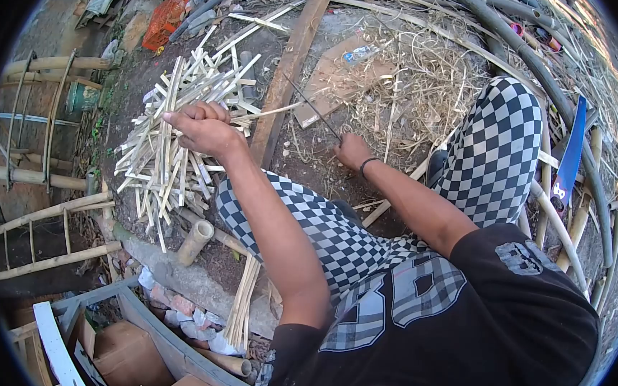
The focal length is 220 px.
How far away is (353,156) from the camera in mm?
496

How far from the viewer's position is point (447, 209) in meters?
0.314

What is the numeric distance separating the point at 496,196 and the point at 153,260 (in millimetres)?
1286

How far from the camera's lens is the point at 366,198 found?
2.113 ft

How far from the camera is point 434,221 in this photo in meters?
0.309

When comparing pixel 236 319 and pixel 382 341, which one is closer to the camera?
pixel 382 341

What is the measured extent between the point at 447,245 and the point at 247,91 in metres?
0.770

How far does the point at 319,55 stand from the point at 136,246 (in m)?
1.297

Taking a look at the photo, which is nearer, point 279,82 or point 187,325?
point 279,82

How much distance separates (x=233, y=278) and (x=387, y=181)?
0.667 metres

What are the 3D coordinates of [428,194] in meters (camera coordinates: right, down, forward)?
(0.208, 0.003, 0.346)

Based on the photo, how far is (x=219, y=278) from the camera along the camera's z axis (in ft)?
2.601

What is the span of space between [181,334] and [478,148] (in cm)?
137.0

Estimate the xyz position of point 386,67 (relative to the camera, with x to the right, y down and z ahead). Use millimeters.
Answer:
(236, -390, 573)

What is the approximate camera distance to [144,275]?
2.756ft

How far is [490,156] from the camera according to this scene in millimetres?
240

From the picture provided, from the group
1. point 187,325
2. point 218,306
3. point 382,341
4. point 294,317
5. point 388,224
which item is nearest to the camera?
point 382,341

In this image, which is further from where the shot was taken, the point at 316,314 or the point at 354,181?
the point at 354,181

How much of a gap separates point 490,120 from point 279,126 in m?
0.610

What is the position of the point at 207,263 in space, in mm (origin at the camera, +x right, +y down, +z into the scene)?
(-432, 296, 831)

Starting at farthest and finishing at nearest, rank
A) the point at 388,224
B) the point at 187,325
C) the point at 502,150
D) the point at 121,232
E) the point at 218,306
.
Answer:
1. the point at 121,232
2. the point at 187,325
3. the point at 218,306
4. the point at 388,224
5. the point at 502,150

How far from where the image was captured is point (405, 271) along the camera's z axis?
0.290 metres

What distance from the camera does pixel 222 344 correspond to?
75.5 centimetres
